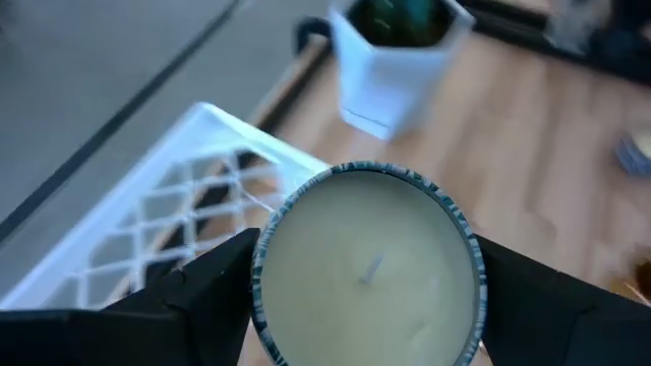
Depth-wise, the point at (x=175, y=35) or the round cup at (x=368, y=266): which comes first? The round cup at (x=368, y=266).
